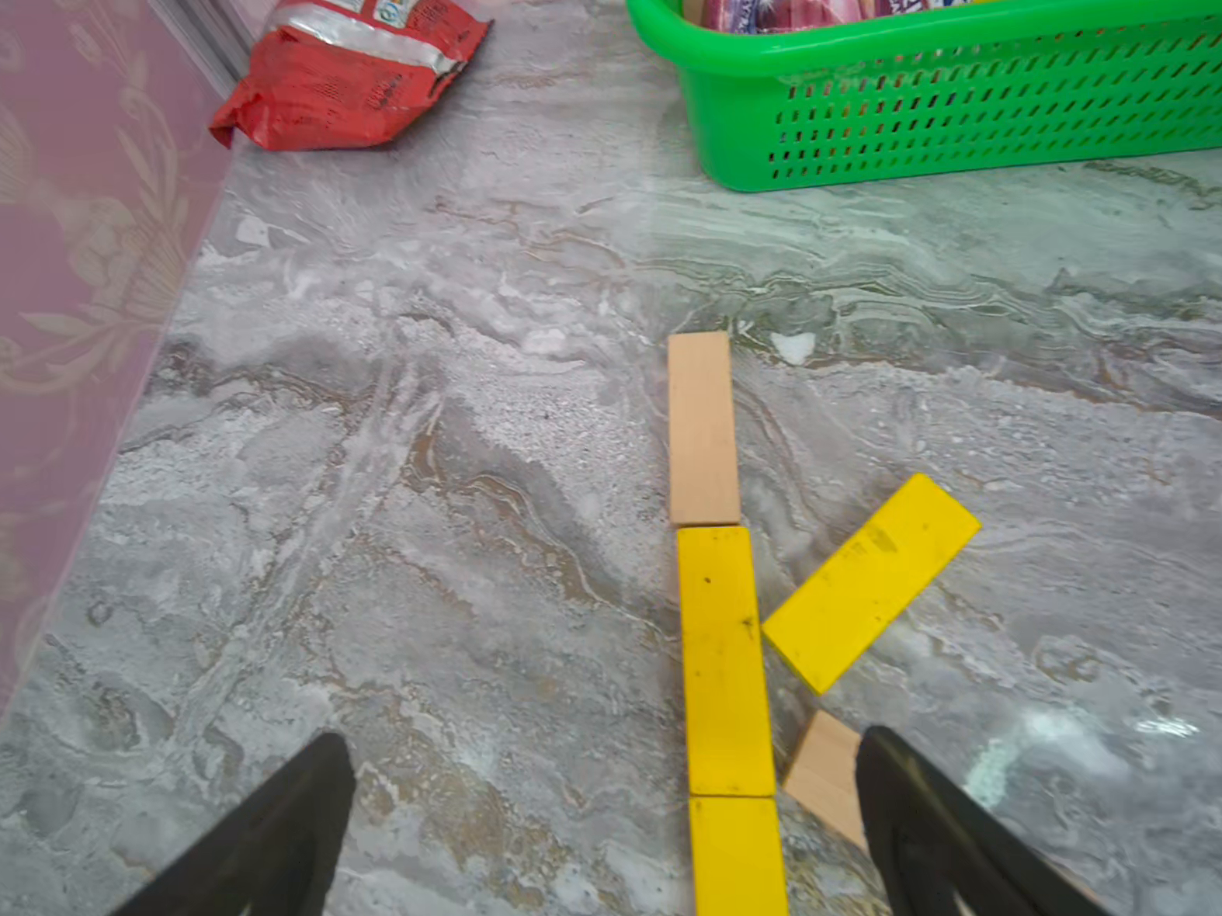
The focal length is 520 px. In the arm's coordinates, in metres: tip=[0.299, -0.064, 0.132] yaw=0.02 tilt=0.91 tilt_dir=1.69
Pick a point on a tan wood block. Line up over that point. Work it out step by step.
Tan wood block: at (701, 402)
Spot straight below the gripper: (644, 732)
Offset right in the picture ≈ 0.032 m
Offset up in the picture ≈ 0.126 m
Picture right, in the arm's axes = (cos(yaw), sin(yaw)) = (cos(0.02), sin(0.02)) = (1.000, 0.020)
Picture up, in the arm's axes = (-sin(yaw), cos(yaw)) = (-0.020, 1.000)
Move = offset right * picture right + offset up * picture up = 0.032 * (1.000, 0.020) + 0.126 * (-0.020, 1.000) = (0.029, 0.127) m
Target = tip + move = (0.299, -0.064) + (0.029, 0.127) = (0.328, 0.063) m
Length of the move = sqrt(0.029^2 + 0.127^2) = 0.130 m
Lined up before moving (within 0.02 m)? 0.130 >= 0.02, so no
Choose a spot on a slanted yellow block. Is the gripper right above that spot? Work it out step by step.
Slanted yellow block: at (908, 541)
Spot straight below the gripper: (644, 732)
Offset right in the picture ≈ 0.105 m
Offset up in the picture ≈ 0.062 m
Picture right, in the arm's axes = (cos(yaw), sin(yaw)) = (cos(0.02), sin(0.02)) = (1.000, 0.020)
Picture up, in the arm's axes = (-sin(yaw), cos(yaw)) = (-0.020, 1.000)
Move = offset right * picture right + offset up * picture up = 0.105 * (1.000, 0.020) + 0.062 * (-0.020, 1.000) = (0.104, 0.064) m
Target = tip + move = (0.299, -0.064) + (0.104, 0.064) = (0.403, 0.000) m
Length of the move = sqrt(0.104^2 + 0.064^2) = 0.122 m
Lined up (within 0.02 m)? 0.122 >= 0.02, so no
